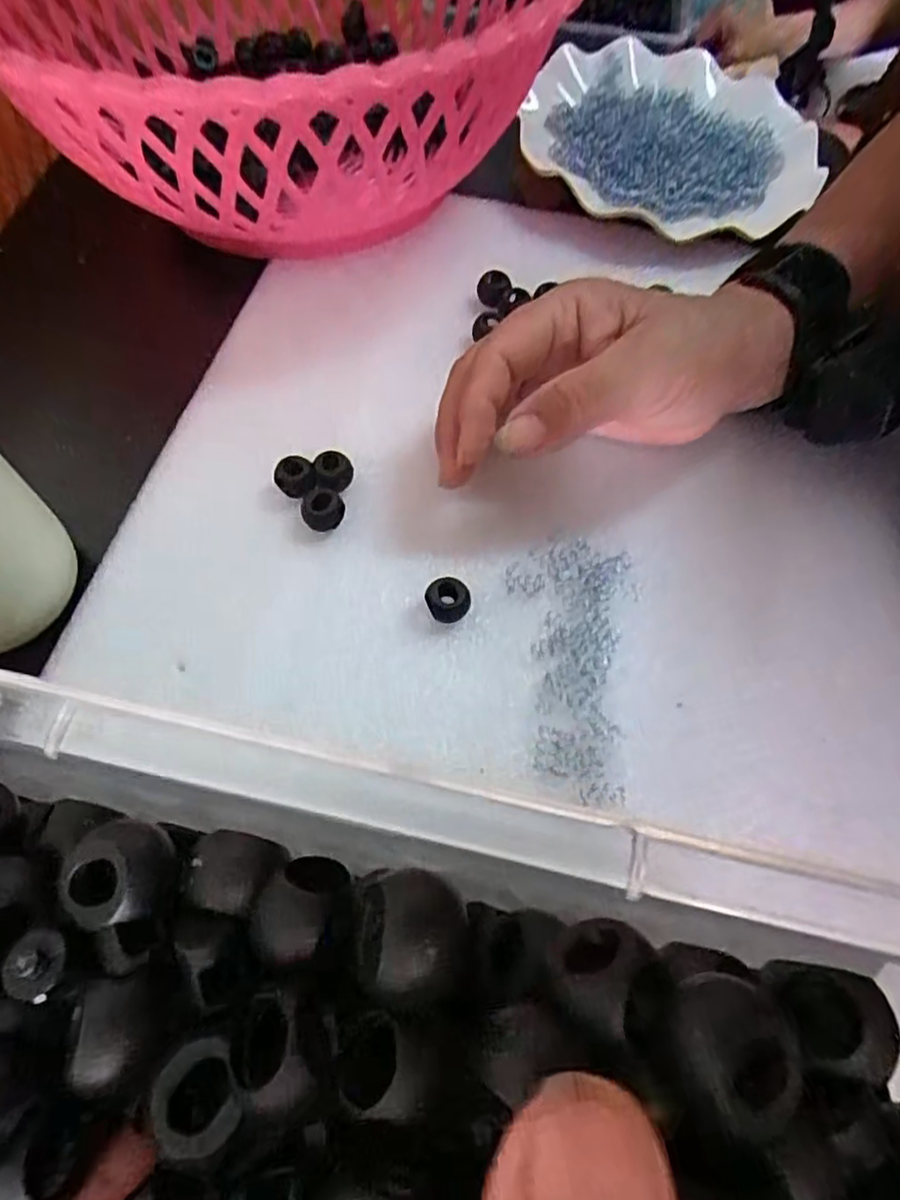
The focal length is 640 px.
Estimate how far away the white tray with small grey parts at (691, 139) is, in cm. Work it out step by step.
Edges: (527, 93), (823, 187)
True size ≈ 18.8 cm
Size in pixels = √((823 − 527)² + (187 − 93)²) = 311 px
Distance from the camera = focal length × true size / size in pixels = 640 × 18.8 / 311 = 38.7 cm
